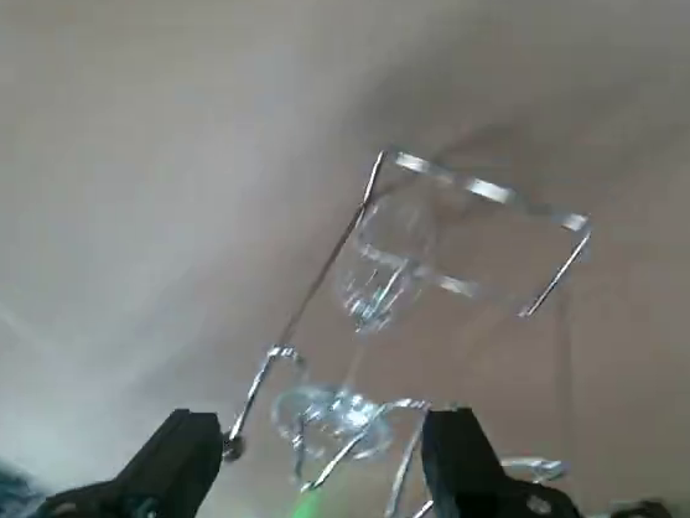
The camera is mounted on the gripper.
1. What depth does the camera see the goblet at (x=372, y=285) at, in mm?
526 millimetres.
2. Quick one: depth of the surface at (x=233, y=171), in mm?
491 millimetres.
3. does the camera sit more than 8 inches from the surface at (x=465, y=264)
Yes.
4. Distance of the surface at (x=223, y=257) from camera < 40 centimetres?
No.
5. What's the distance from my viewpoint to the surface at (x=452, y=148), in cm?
40.5 centimetres.
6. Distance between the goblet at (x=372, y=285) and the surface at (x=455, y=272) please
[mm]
94 millimetres.
